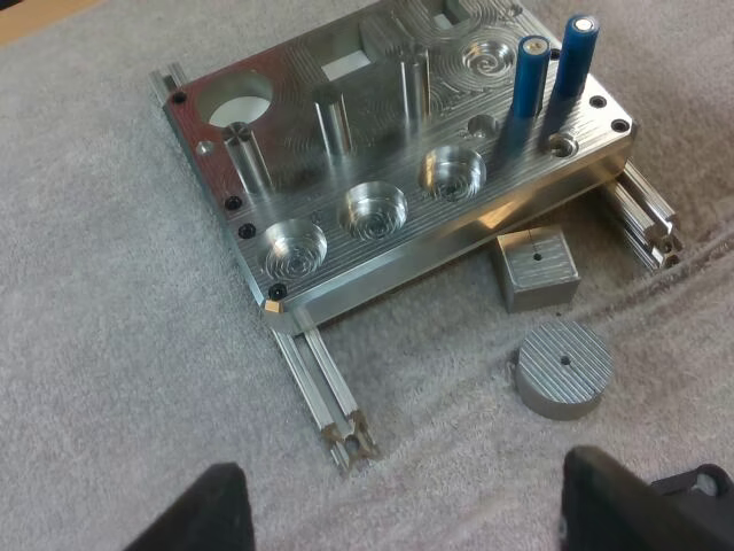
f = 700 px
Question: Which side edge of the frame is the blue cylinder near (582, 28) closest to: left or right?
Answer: Right

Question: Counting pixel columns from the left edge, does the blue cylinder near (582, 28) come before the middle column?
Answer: No

